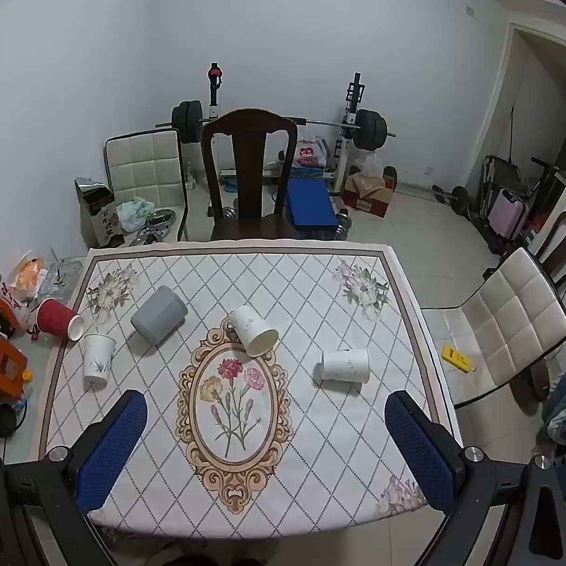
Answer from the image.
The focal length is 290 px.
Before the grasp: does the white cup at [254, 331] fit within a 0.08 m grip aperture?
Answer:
yes
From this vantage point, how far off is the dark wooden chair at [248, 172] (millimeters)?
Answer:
Somewhere near 1192 mm.
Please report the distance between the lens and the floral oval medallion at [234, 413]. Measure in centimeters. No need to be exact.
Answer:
Maybe 50 cm.
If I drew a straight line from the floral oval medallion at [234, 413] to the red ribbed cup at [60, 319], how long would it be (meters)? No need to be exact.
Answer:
~0.44 m
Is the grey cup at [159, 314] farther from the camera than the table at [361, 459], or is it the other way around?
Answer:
The grey cup, I'd say.
